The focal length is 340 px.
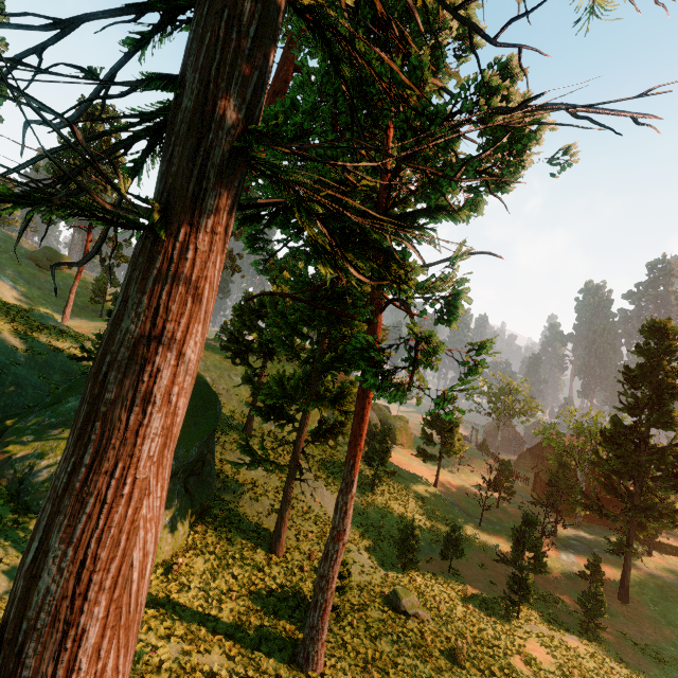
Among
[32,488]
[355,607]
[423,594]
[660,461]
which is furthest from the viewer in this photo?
[660,461]

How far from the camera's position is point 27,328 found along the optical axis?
2284 centimetres

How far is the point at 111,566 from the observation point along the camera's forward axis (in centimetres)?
449

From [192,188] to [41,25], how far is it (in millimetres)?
4388

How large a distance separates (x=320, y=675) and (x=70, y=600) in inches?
467

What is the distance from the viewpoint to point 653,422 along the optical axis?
27781 millimetres

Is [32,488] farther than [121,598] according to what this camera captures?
Yes

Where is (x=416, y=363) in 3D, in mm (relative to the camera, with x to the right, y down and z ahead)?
(2130, 681, 9273)

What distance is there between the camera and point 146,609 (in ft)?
38.3

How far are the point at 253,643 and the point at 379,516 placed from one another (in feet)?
60.8

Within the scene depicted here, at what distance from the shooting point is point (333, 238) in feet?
23.1

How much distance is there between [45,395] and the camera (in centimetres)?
1855

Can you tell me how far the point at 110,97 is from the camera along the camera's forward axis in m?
5.16

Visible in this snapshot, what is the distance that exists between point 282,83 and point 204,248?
20.7m

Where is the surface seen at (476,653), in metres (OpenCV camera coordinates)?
(6.81, 15.59, 16.83)

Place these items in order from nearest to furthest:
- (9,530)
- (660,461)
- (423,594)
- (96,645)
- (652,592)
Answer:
(96,645), (9,530), (423,594), (660,461), (652,592)

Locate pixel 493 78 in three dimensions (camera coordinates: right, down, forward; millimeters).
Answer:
(3616, -6102, 7953)

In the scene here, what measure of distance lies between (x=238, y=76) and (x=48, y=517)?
6.74 m

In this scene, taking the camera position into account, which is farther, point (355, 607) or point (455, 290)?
point (355, 607)

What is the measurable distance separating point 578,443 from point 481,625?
27.1 meters

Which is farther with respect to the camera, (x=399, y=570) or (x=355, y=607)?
(x=399, y=570)

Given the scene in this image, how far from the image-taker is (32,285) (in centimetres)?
4966

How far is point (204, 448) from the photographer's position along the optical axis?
17844mm
